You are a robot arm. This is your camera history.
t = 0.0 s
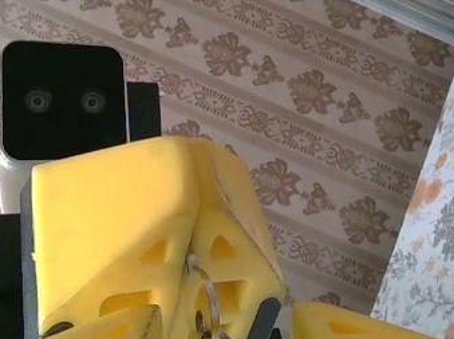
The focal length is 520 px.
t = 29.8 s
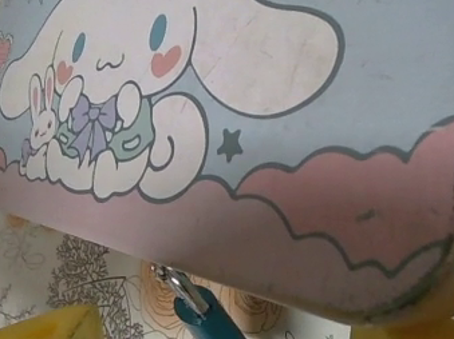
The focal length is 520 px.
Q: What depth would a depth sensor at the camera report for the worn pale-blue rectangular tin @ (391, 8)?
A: I'd say 7.2 centimetres.
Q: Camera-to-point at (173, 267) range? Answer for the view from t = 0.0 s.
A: The depth is 9.4 centimetres.
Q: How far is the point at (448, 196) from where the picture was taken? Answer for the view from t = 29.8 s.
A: Roughly 6.2 centimetres.
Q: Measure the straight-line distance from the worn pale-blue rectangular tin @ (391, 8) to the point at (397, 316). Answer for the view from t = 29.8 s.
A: About 4.1 centimetres, straight-line.
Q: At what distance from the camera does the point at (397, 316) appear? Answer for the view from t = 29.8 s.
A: About 6.6 centimetres.
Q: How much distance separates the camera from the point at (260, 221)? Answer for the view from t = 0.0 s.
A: I'd say 10.9 centimetres.
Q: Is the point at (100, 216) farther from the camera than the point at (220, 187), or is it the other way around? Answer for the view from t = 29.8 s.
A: My answer is the point at (100, 216).
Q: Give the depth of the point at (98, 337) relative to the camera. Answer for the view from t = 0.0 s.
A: 7.9 centimetres.
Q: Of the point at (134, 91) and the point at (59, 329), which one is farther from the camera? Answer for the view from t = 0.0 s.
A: The point at (134, 91), by depth.
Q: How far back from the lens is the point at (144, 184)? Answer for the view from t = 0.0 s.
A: Depth: 9.4 centimetres.
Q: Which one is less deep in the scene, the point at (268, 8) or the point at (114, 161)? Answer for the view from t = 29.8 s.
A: The point at (268, 8) is nearer the lens.
